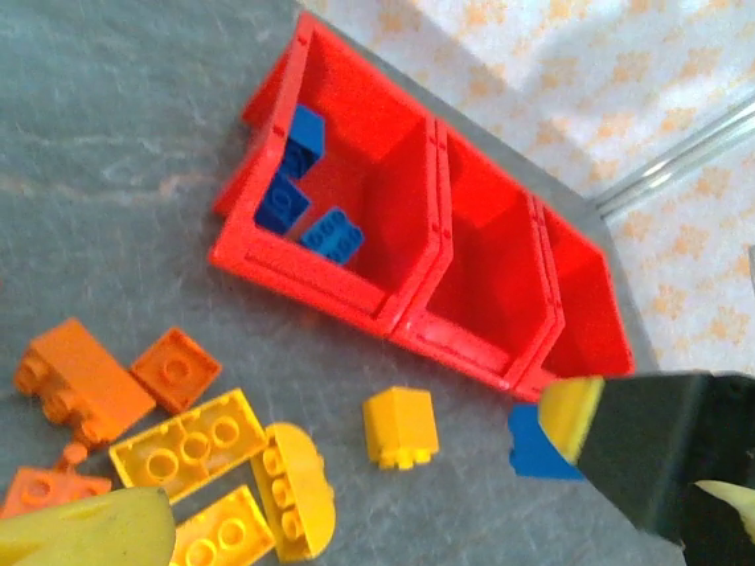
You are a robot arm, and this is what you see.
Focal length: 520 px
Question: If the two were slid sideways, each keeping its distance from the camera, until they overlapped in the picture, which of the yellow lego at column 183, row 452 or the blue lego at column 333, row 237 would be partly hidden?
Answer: The blue lego.

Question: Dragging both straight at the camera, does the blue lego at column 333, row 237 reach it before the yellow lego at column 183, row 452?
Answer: No.

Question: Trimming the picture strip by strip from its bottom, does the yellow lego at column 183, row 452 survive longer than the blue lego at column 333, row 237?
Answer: No.

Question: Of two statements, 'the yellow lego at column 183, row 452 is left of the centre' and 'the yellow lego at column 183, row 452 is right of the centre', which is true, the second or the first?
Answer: The first.

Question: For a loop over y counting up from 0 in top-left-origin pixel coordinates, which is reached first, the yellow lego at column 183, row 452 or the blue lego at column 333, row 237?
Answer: The blue lego.

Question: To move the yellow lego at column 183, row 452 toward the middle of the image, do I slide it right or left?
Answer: Right.

